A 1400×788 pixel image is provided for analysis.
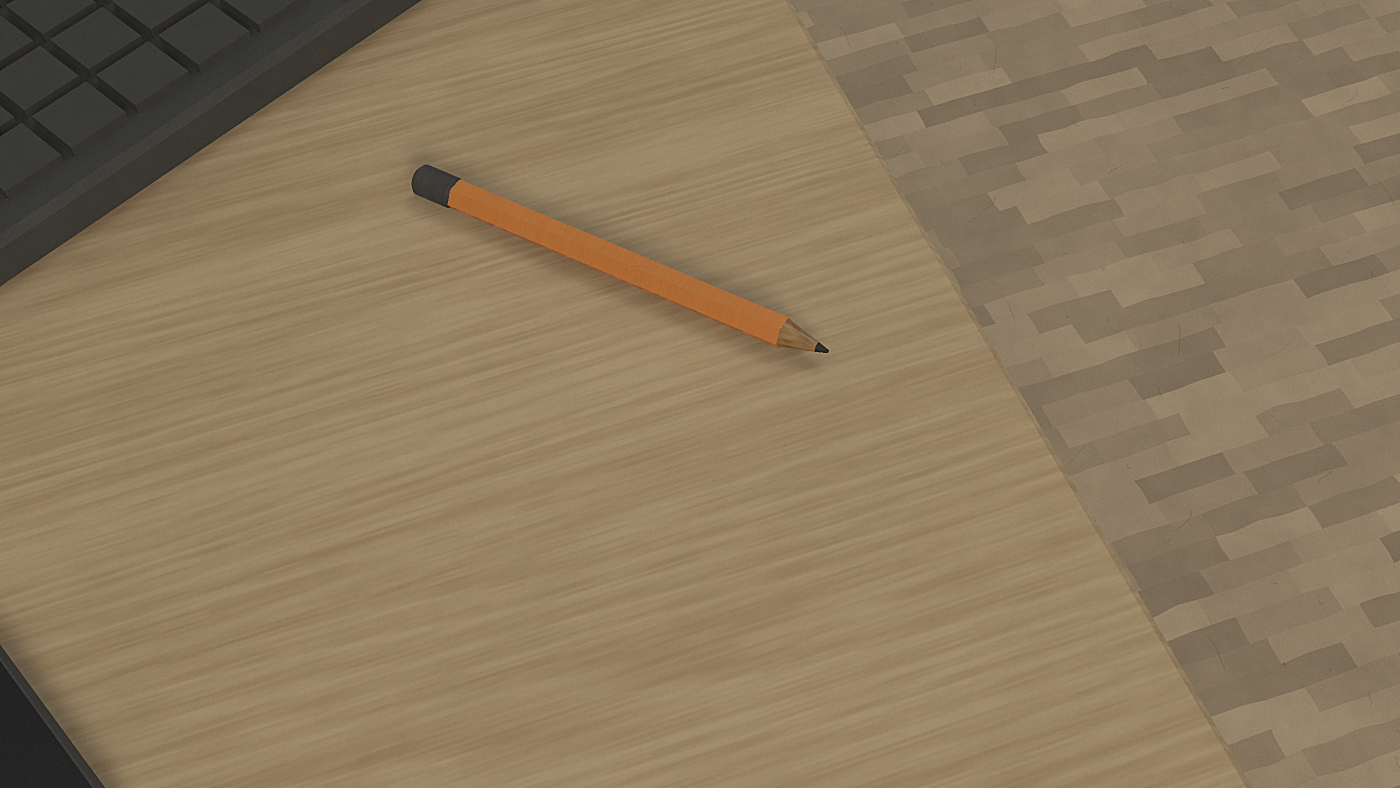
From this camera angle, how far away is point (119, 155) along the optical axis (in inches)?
19.82

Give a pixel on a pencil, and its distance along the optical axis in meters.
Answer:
(612, 260), 0.487 meters

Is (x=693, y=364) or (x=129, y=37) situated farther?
(x=129, y=37)

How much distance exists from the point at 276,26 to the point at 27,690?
188 millimetres

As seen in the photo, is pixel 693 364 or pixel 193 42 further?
pixel 193 42

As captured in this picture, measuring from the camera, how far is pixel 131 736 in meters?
0.422

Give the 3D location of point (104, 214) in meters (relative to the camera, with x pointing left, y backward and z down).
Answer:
(0.143, -0.508, -0.043)

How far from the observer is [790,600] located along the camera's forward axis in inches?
17.19

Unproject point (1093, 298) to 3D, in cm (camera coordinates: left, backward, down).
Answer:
(-23.6, -127.2, -5.7)

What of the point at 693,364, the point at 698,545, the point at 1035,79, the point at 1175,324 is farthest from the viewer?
the point at 1035,79

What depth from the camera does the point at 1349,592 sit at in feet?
3.735

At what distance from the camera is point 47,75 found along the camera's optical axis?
0.517m

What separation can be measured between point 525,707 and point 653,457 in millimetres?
66

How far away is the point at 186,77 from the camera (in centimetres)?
51.7

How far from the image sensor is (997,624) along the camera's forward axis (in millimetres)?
431

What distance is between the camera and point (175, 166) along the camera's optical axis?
1.696 feet

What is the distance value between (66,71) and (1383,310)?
0.929 m

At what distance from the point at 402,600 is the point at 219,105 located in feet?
0.484
